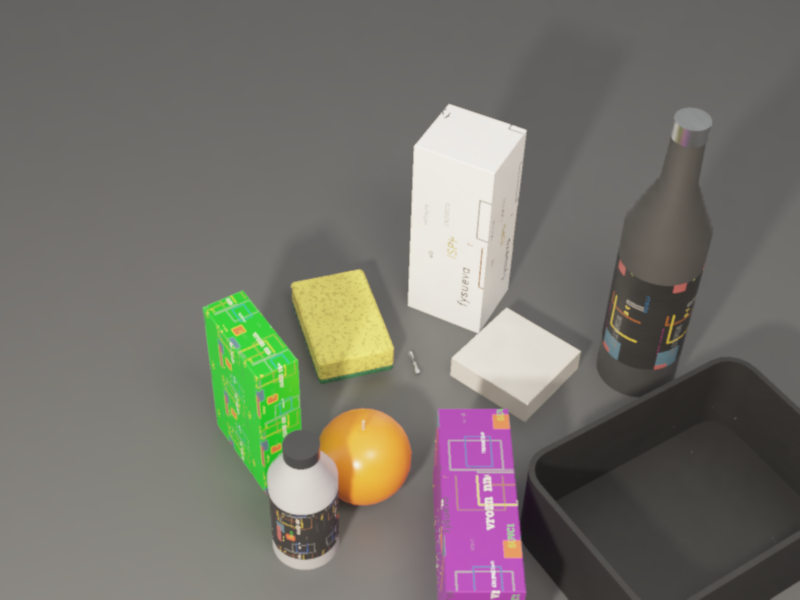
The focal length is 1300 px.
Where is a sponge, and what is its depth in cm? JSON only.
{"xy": [342, 326], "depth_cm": 124.3}
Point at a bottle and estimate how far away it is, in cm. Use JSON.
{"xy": [303, 502], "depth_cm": 102.3}
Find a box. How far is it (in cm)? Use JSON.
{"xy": [476, 507], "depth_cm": 101.7}
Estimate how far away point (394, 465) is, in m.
1.095
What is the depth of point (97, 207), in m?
1.397
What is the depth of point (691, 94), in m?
1.561
